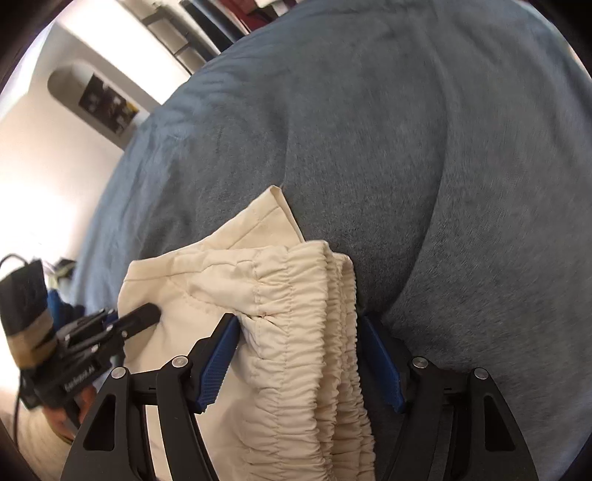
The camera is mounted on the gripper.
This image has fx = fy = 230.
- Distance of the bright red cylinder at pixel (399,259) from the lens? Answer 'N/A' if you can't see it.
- N/A
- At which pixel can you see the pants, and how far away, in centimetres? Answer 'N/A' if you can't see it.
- (229,273), 11.1 cm
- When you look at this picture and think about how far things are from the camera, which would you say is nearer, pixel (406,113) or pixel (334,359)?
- pixel (334,359)
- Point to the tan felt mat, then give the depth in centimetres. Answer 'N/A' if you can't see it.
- N/A
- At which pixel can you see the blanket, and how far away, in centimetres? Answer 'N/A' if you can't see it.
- (407,147), 10.0 cm
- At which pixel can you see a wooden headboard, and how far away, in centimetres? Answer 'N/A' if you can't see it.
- N/A
